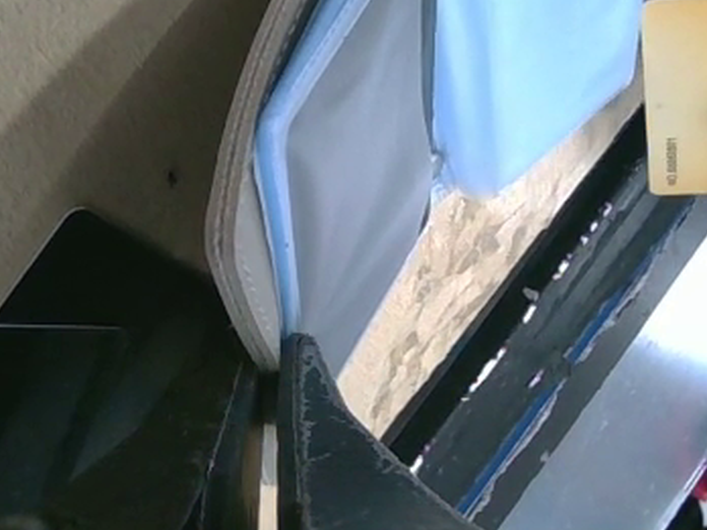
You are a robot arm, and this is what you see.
### Please identify which of the point at (435, 100) and the point at (618, 193) is nearest the camera.
The point at (435, 100).

### The point at (246, 443) is how far from the camera?
11.3 cm.

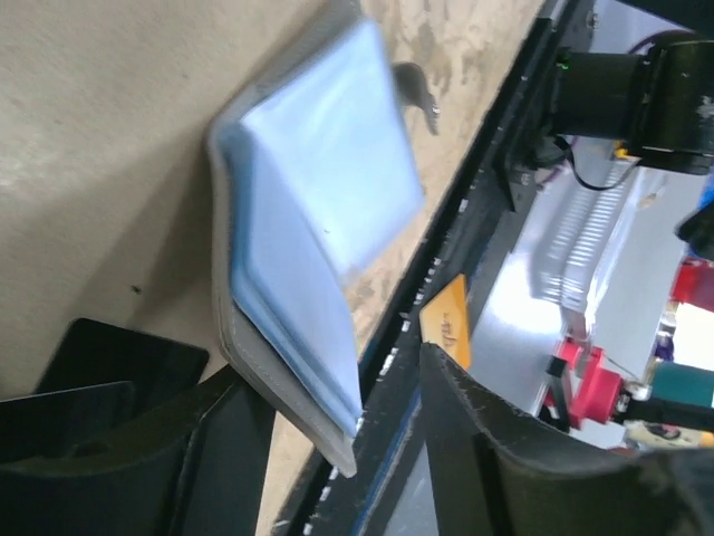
### Please identify which of the point at (363, 423) and the point at (86, 433) is nearest the camera.
The point at (86, 433).

### The point at (320, 78) is how far from the camera?
16.3 cm.

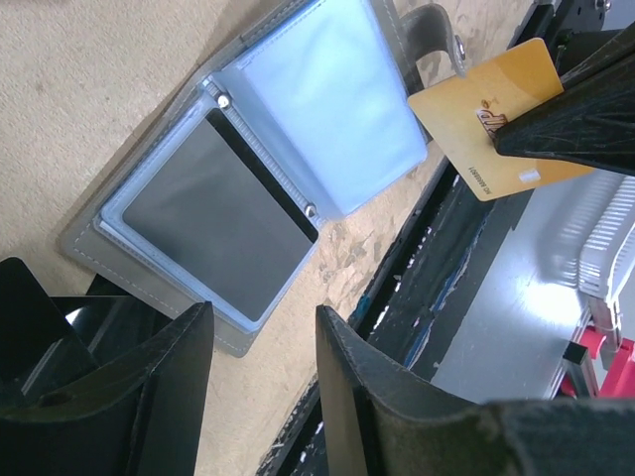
### Please identify which of the point at (189, 75) and the point at (20, 326) is nearest the camera.
The point at (20, 326).

### The point at (183, 376) is how far from the camera?
9.7 cm.

